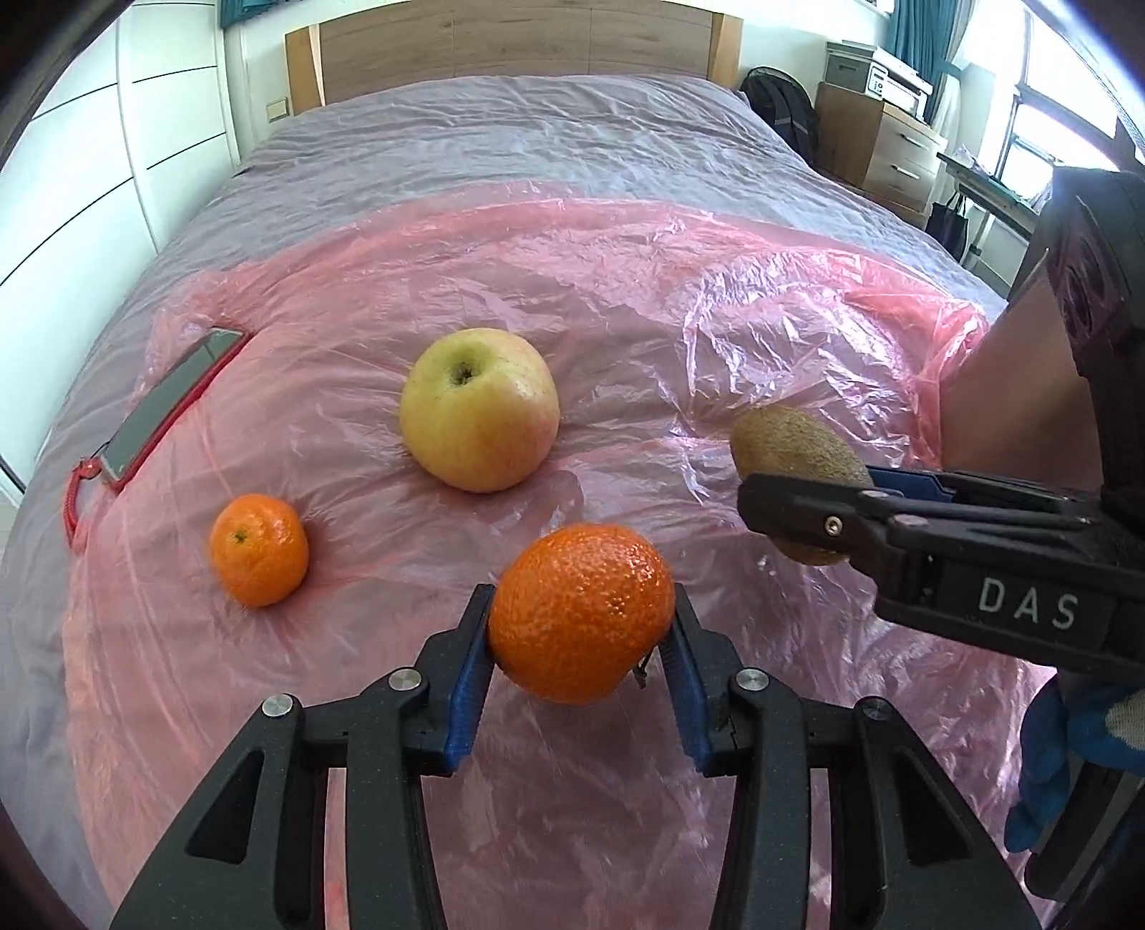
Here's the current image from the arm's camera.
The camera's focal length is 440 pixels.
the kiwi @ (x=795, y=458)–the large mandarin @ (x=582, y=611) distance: 88 mm
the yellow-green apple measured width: 65 mm
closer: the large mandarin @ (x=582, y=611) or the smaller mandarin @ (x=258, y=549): the large mandarin
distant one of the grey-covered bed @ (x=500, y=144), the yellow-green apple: the grey-covered bed
